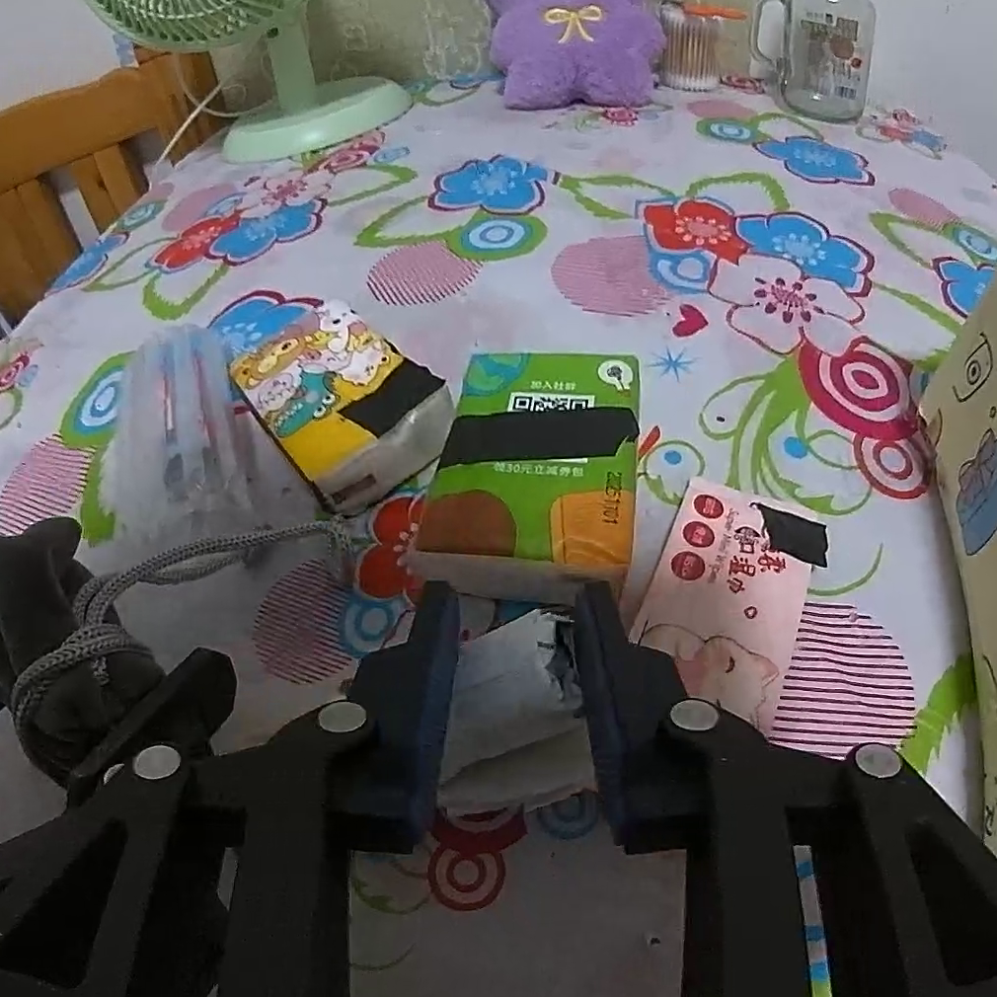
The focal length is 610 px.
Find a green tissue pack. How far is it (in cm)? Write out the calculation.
Location: (535, 478)
Endpoints: (437, 470), (634, 481)
Span in the image = sqrt((634 - 437)^2 + (481 - 470)^2) = 197 px
True span: about 5.1 cm
Depth = focal length * true span / span in the image = 610 * 5.1 / 197 = 15.8 cm
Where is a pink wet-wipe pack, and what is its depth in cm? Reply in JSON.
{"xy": [728, 581], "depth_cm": 14.4}
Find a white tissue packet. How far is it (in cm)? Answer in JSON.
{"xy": [510, 690], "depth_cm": 10.7}
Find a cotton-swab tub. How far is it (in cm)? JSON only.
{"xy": [688, 43], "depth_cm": 42.4}
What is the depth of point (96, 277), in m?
0.327
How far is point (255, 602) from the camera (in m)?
0.164
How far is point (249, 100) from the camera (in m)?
0.546
